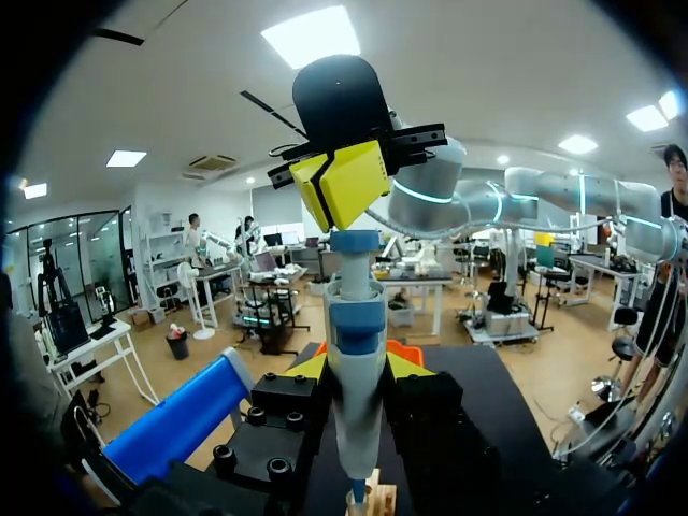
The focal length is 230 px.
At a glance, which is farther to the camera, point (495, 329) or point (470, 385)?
point (495, 329)

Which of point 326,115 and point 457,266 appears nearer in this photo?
point 326,115

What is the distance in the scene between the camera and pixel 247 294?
2749 mm

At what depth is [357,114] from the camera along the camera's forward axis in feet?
0.482

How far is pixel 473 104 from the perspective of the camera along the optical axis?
75.14 inches

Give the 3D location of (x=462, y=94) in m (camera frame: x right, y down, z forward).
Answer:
(1.166, -1.898, 1.724)

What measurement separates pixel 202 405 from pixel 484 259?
388.5cm

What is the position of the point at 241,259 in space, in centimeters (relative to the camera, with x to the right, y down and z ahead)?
(-143.3, -11.7, 262.6)

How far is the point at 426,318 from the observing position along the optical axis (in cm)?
275.5

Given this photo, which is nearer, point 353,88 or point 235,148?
point 353,88

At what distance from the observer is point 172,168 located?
2.689 metres

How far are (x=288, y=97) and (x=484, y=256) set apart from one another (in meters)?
3.650

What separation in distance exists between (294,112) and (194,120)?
3.945 ft

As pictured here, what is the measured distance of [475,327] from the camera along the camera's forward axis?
2102 mm

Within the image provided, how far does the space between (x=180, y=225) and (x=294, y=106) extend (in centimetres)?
348.3

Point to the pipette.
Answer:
(357, 324)

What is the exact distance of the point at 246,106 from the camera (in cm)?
177.7

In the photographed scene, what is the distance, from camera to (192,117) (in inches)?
62.44
